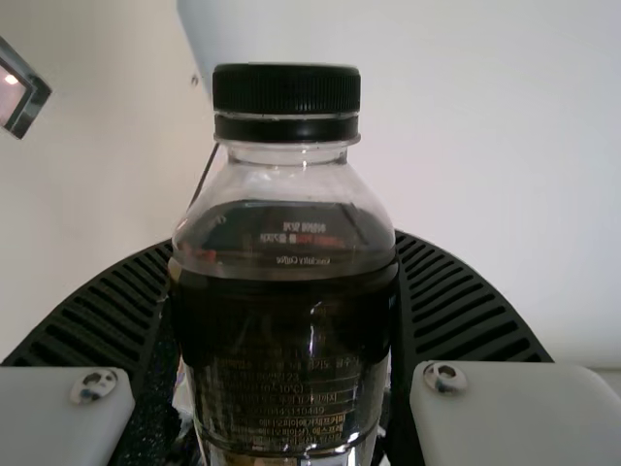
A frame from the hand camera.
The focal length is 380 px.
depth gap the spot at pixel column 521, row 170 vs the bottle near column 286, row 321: 50.6 centimetres
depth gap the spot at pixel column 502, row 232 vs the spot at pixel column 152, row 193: 19.8 centimetres
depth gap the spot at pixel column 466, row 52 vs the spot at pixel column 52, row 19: 17.3 centimetres
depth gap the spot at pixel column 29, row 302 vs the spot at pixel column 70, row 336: 28.1 centimetres
